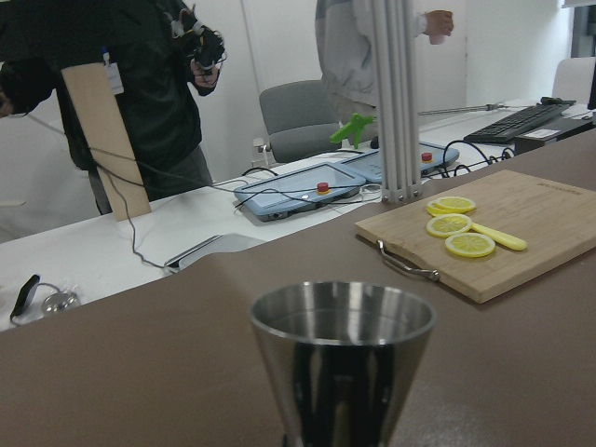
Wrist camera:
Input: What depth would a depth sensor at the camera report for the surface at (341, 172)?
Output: 1167 millimeters or so.
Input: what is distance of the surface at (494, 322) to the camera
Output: Depth: 441 millimeters.
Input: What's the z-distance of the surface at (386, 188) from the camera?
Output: Roughly 736 millimeters from the viewpoint.
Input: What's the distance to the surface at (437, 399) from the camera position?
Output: Looks like 364 millimeters.
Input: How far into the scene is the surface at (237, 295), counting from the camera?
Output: Somewhere near 552 millimeters.
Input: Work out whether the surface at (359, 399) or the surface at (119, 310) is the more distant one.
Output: That would be the surface at (119, 310).
